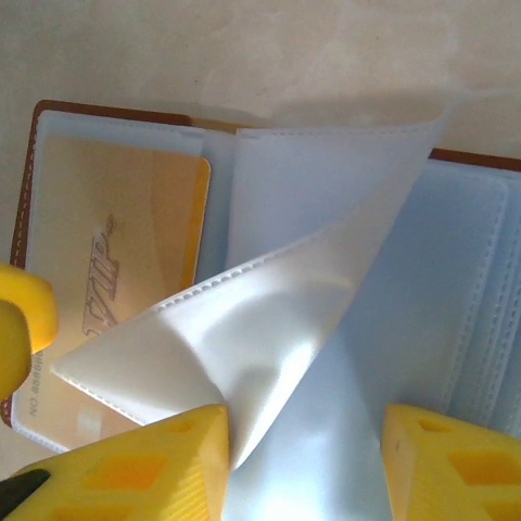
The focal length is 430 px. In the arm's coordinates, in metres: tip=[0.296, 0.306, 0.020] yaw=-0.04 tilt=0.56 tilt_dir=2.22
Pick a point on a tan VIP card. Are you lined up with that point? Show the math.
Tan VIP card: at (117, 216)
Where the gripper would land: (310, 426)
Error right in the picture ≈ -0.052 m
Error up in the picture ≈ 0.047 m
Picture right, in the arm's axes = (cos(yaw), sin(yaw)) = (cos(-0.04), sin(-0.04)) = (0.999, -0.040)
Picture up, in the arm's axes = (-sin(yaw), cos(yaw)) = (0.040, 0.999)
Move = error right × picture right + error up × picture up = -0.052 × (0.999, -0.040) + 0.047 × (0.040, 0.999) = (-0.050, 0.049) m
New position = tip + move = (0.296, 0.306) + (-0.050, 0.049) = (0.246, 0.355) m
Length of the move = √((-0.050)² + 0.049²) = 0.070 m
Lined up (within 0.02 m)? 0.070 ≥ 0.02, so no
